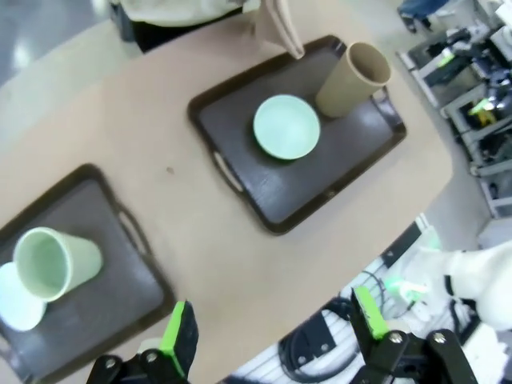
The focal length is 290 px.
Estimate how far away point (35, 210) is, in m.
0.400
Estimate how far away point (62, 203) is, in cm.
41.7
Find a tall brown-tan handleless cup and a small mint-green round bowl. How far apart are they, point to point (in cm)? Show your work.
Tall brown-tan handleless cup: pixel (342, 96), depth ~ 45.9 cm
Small mint-green round bowl: pixel (286, 123), depth ~ 50.5 cm
Gap across the image ~ 10.0 cm
Depth gap = 50.5 - 45.9 = 4.6 cm
Total distance = sqrt(gap across the image**2 + depth gap**2) = sqrt(10.0**2 + 4.6**2) = 11.0 cm
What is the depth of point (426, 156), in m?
0.646
